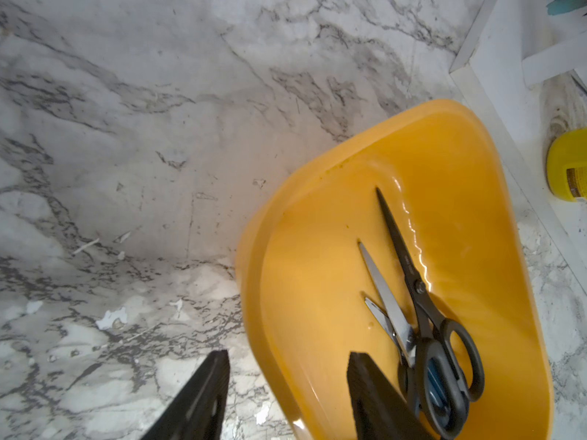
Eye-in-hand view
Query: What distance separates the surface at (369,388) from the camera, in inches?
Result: 2.9 in
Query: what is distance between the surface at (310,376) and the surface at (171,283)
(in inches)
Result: 3.7 in
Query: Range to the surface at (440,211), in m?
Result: 0.168 m
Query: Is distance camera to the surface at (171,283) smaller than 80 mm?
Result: No
